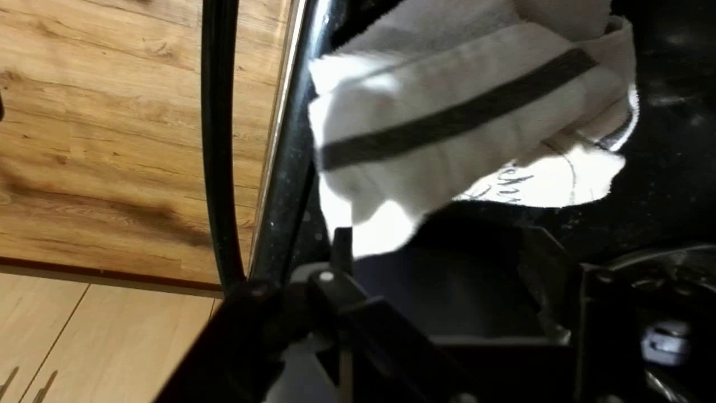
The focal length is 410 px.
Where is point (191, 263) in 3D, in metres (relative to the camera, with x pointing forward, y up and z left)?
(1.585, -0.236, 0.654)

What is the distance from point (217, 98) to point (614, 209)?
1.061 feet

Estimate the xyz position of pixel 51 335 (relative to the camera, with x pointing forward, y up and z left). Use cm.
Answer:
(129.8, -42.1, 97.7)

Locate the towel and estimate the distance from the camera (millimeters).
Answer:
(425, 112), 185 millimeters

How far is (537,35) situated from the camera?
0.192m

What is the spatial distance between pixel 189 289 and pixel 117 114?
28.62 inches

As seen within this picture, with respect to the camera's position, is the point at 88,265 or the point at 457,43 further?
the point at 88,265

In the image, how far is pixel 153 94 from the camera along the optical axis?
117.7 cm

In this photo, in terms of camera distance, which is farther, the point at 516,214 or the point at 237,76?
the point at 237,76

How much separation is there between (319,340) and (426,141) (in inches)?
4.05

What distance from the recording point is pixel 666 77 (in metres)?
0.268

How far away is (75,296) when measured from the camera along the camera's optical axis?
1.430m

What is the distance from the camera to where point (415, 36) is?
0.186 meters

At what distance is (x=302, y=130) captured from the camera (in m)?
0.246

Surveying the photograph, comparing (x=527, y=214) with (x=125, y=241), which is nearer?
(x=527, y=214)

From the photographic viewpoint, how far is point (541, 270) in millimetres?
145

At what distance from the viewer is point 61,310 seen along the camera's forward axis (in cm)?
137.4

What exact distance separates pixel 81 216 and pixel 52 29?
2.028 feet
